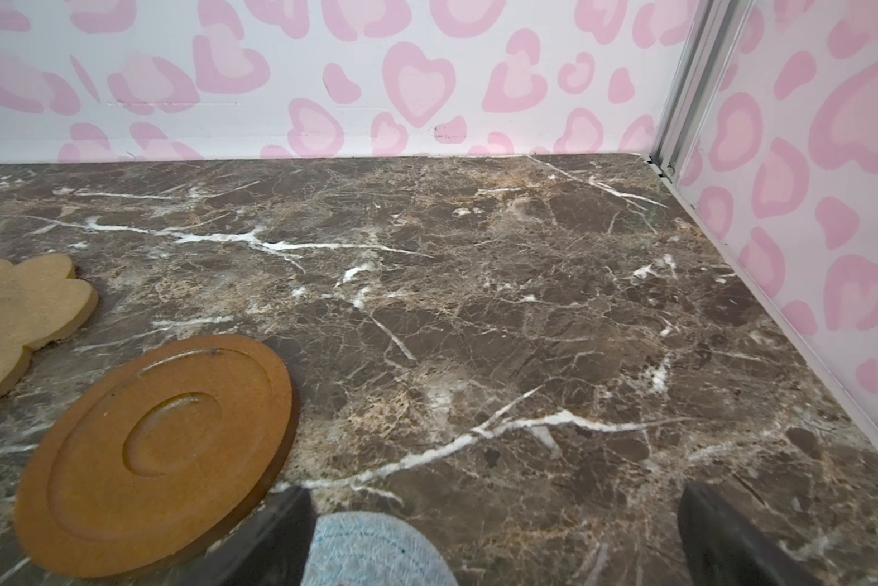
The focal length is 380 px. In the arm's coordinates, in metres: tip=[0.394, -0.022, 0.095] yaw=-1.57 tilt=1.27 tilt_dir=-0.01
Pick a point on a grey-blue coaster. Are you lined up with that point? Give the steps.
Grey-blue coaster: pixel (376, 572)
Spot straight below the gripper: (484, 585)
Offset right in the image ≈ -0.043 m
Offset up in the image ≈ 0.003 m
Image right, in the arm's axes = (cos(yaw), sin(yaw)) = (cos(-1.57), sin(-1.57)) = (0.001, -1.000)
Image up, in the arm's axes = (-sin(yaw), cos(yaw)) = (1.000, 0.001)
Move = offset right × image right + offset up × image up = -0.043 × (0.001, -1.000) + 0.003 × (1.000, 0.001) = (0.003, 0.043) m
Target = tip + move = (0.394, -0.022) + (0.003, 0.043) = (0.397, 0.021) m
Length of the move = √(0.003² + 0.043²) = 0.043 m
Lined up (within 0.02 m)? 0.043 ≥ 0.02, so no
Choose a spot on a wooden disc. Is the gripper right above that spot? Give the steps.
Wooden disc: pixel (157, 463)
Spot straight below the gripper: (484, 585)
Offset right in the image ≈ -0.152 m
Offset up in the image ≈ 0.043 m
Image right, in the arm's axes = (cos(yaw), sin(yaw)) = (cos(-1.57), sin(-1.57)) = (0.001, -1.000)
Image up, in the arm's axes = (-sin(yaw), cos(yaw)) = (1.000, 0.001)
Move = offset right × image right + offset up × image up = -0.152 × (0.001, -1.000) + 0.043 × (1.000, 0.001) = (0.043, 0.152) m
Target = tip + move = (0.394, -0.022) + (0.043, 0.152) = (0.437, 0.130) m
Length of the move = √(0.043² + 0.152²) = 0.158 m
Lined up (within 0.02 m)? 0.158 ≥ 0.02, so no
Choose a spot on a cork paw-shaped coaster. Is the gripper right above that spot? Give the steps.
Cork paw-shaped coaster: pixel (56, 305)
Spot straight below the gripper: (484, 585)
Offset right in the image ≈ -0.266 m
Offset up in the image ≈ 0.133 m
Image right, in the arm's axes = (cos(yaw), sin(yaw)) = (cos(-1.57), sin(-1.57)) = (0.001, -1.000)
Image up, in the arm's axes = (-sin(yaw), cos(yaw)) = (1.000, 0.001)
Move = offset right × image right + offset up × image up = -0.266 × (0.001, -1.000) + 0.133 × (1.000, 0.001) = (0.133, 0.266) m
Target = tip + move = (0.394, -0.022) + (0.133, 0.266) = (0.527, 0.244) m
Length of the move = √(0.133² + 0.266²) = 0.297 m
Lined up (within 0.02 m)? 0.297 ≥ 0.02, so no
